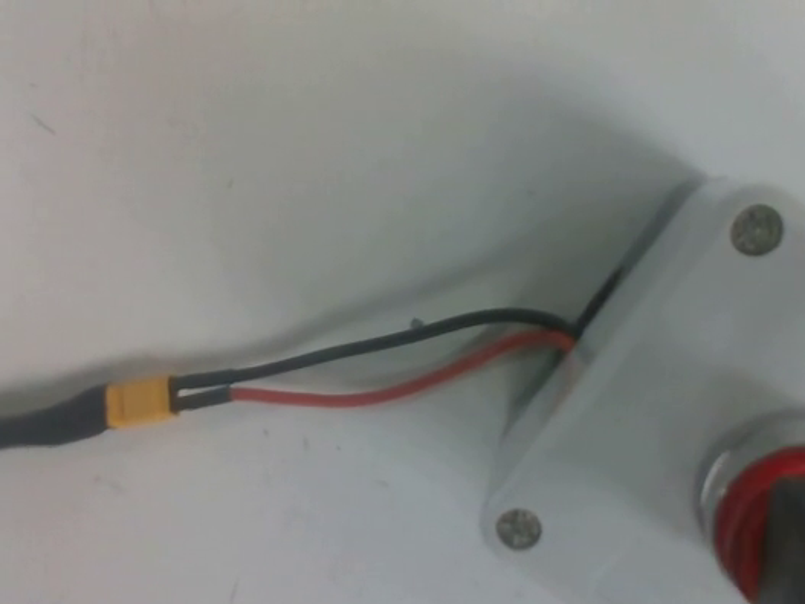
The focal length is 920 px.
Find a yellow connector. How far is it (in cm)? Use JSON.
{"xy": [141, 404], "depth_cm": 21.8}
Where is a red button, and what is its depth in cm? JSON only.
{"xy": [749, 511], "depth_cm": 12.6}
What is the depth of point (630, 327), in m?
0.140
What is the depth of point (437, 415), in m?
0.218
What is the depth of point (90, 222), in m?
0.215
